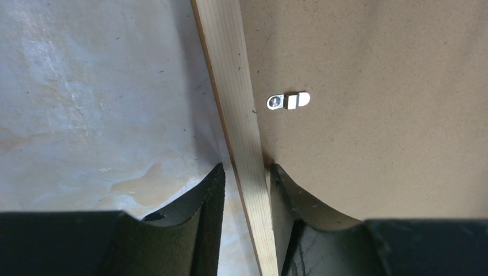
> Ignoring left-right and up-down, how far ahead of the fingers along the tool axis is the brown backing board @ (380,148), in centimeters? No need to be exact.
3 cm.
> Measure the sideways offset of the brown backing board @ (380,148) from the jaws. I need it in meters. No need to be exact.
Right 0.10 m.
